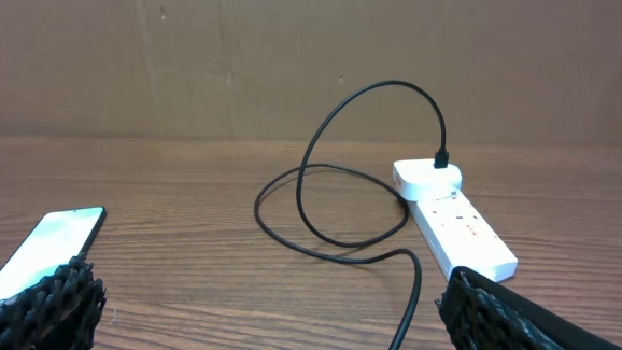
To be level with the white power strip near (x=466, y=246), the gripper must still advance 19.5 cm.
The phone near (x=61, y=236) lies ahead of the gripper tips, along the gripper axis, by 24.7 cm.
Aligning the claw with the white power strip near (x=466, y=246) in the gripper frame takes 17.9 cm right and 14.6 cm down.
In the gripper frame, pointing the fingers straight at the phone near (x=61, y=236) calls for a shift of 24.7 cm left and 17.7 cm down.
